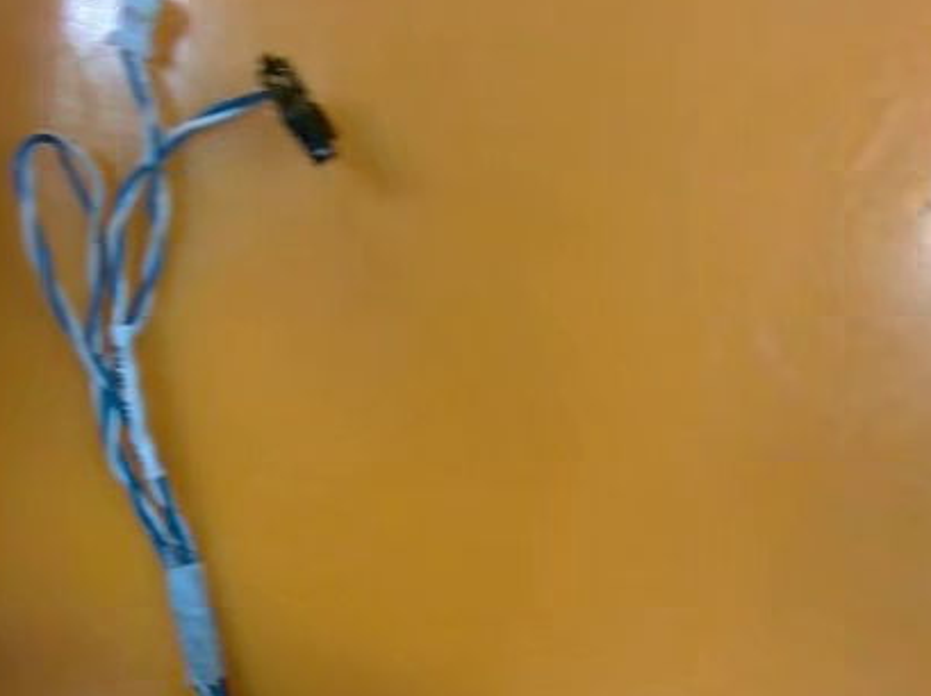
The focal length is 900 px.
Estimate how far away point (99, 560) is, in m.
0.144
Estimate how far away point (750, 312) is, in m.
0.133
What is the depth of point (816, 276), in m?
0.132
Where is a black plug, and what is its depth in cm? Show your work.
Pixel: (294, 105)
Endpoints: (261, 56), (331, 157)
Apparent span = √((331 - 261)² + (157 - 56)²) = 123 px
Actual span ≈ 1.5 cm
Distance = focal length · actual span / apparent span = 900 · 1.5 / 123 = 11.0 cm
